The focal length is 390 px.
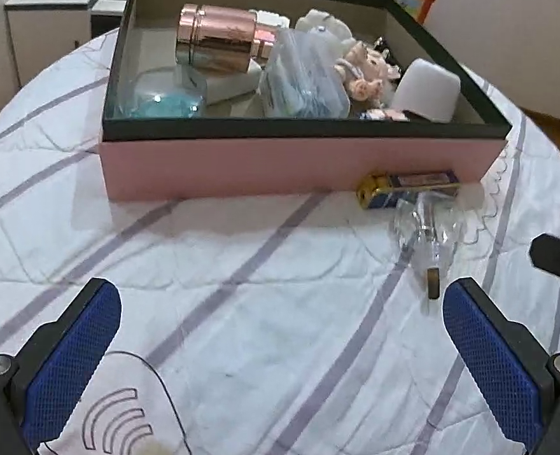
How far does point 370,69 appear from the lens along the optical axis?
293 millimetres

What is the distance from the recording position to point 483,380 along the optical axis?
0.273 ft

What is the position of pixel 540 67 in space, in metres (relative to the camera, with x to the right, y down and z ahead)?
(1.367, -0.775, 1.584)

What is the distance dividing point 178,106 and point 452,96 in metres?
0.21

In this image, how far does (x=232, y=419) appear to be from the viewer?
158 mm

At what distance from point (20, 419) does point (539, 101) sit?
2384mm

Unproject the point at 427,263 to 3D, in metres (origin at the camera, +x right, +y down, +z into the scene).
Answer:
(0.088, 0.023, 0.226)

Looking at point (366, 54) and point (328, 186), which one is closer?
point (328, 186)

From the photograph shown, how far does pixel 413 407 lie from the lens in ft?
0.57

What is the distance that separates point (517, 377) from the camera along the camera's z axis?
0.07 metres

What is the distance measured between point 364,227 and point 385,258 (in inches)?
0.98

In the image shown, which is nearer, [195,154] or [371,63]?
[195,154]

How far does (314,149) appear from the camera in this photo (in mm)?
218

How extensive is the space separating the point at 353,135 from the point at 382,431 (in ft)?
0.52

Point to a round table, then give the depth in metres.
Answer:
[224, 361], 0.174 metres

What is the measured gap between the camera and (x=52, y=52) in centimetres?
99.7

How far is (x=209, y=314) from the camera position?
18.6 cm

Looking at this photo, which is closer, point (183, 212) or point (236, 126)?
point (236, 126)
